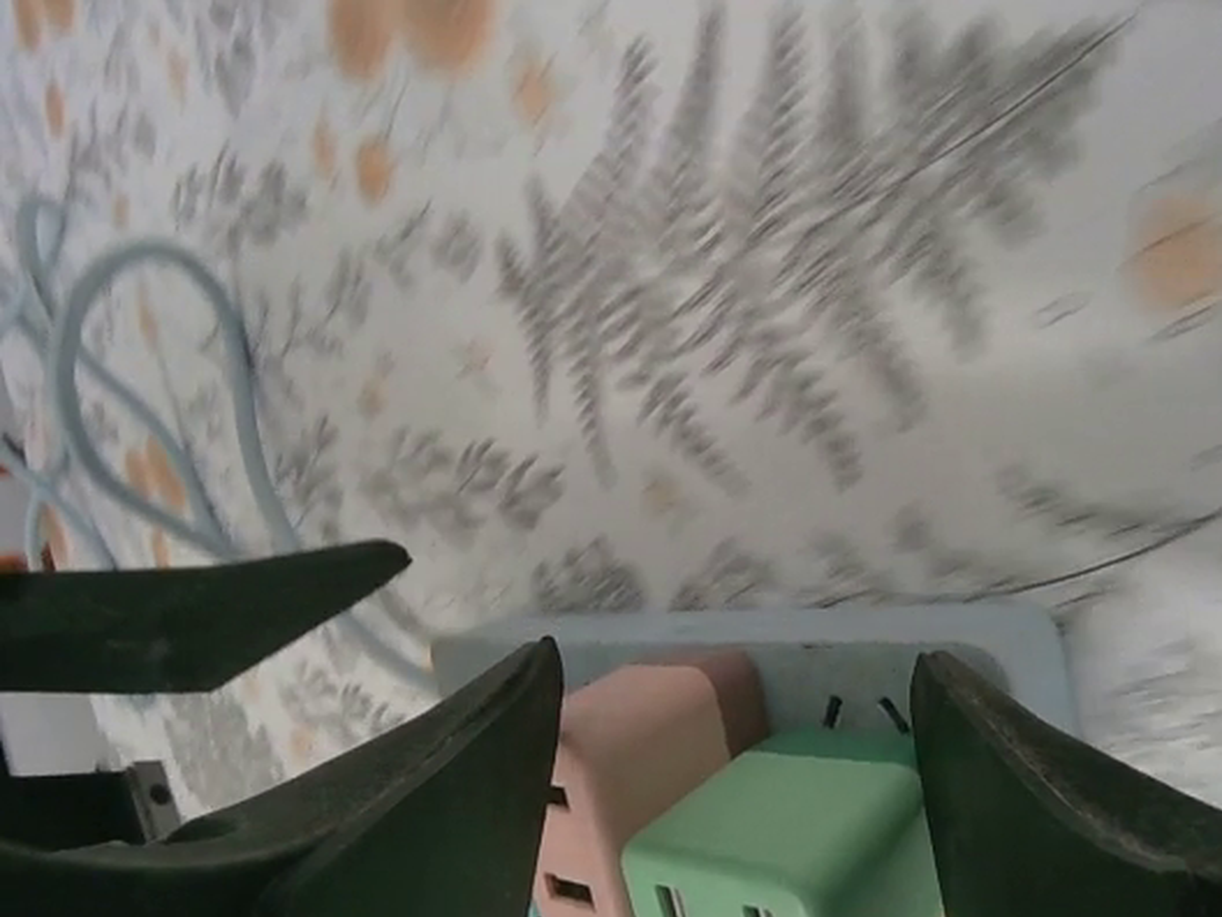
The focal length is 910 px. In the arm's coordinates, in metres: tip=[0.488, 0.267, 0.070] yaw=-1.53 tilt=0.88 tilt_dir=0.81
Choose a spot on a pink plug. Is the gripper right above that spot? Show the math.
Pink plug: at (621, 790)
Going straight down, the gripper lands at: (898, 593)
Offset right in the picture ≈ -0.011 m
Offset up in the picture ≈ -0.020 m
Picture right, in the arm's axes = (cos(yaw), sin(yaw)) = (cos(-1.53), sin(-1.53)) = (0.041, -0.999)
Picture up, in the arm's axes = (-sin(yaw), cos(yaw)) = (0.999, 0.041)
Move = offset right × picture right + offset up × picture up = -0.011 × (0.041, -0.999) + (-0.020) × (0.999, 0.041) = (-0.020, 0.010) m
Goal = tip + move = (0.488, 0.267) + (-0.020, 0.010) = (0.468, 0.277) m
Distance to move = √((-0.020)² + 0.010²) = 0.022 m
Lined up (within 0.02 m)? 0.022 ≥ 0.02, so no
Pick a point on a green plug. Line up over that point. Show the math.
Green plug: at (776, 881)
Going straight down, the gripper lands at: (898, 593)
Offset right in the picture ≈ 0.024 m, after correcting for the viewing angle (in raw pixels, the point is left of the landing spot)
Offset up in the picture ≈ -0.018 m
Picture right, in the arm's axes = (cos(yaw), sin(yaw)) = (cos(-1.53), sin(-1.53)) = (0.041, -0.999)
Picture up, in the arm's axes = (-sin(yaw), cos(yaw)) = (0.999, 0.041)
Move = offset right × picture right + offset up × picture up = 0.024 × (0.041, -0.999) + (-0.018) × (0.999, 0.041) = (-0.017, -0.025) m
Goal = tip + move = (0.488, 0.267) + (-0.017, -0.025) = (0.471, 0.242) m
Distance to move = √((-0.017)² + (-0.025)²) = 0.030 m
Lined up to begin with (within 0.02 m)? 0.030 ≥ 0.02, so no
